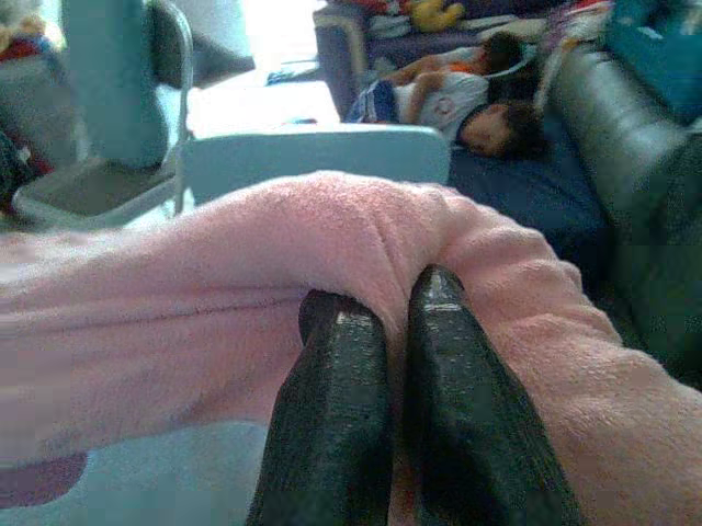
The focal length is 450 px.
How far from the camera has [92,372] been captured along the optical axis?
103 millimetres

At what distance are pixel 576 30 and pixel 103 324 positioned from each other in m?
1.48

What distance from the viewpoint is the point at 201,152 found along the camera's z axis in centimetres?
58.3

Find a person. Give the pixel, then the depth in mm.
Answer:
[460, 99], 1212 mm

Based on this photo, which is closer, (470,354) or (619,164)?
(470,354)

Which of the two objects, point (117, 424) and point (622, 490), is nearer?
point (622, 490)

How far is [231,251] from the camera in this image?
95 millimetres

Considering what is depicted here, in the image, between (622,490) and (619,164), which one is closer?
(622,490)

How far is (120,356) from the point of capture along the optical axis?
104 mm

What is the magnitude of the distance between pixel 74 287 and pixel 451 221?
9.7 cm

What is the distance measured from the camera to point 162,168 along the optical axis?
1.05 meters

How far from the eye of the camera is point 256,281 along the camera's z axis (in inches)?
3.80

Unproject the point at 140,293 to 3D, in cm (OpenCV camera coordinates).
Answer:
(-5.0, 0.8, 10.5)

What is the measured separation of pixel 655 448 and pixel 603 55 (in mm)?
1305

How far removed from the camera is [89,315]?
4.20 inches

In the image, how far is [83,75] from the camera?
1.01 m

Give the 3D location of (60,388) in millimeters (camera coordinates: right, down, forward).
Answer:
(-68, 30, 103)

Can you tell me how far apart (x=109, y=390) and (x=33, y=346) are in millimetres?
24
